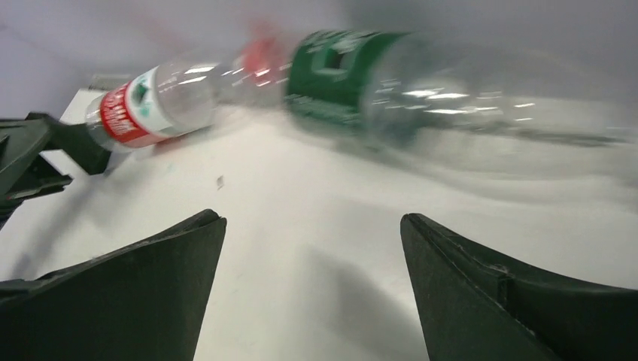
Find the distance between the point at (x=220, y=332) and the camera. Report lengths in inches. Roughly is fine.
8 in
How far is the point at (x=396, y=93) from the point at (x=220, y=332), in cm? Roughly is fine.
18 cm
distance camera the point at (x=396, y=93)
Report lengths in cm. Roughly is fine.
15 cm
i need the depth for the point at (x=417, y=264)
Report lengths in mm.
127 mm
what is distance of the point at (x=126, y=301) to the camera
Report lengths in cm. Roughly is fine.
7 cm
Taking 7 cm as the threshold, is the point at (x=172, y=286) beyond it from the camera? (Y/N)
Y
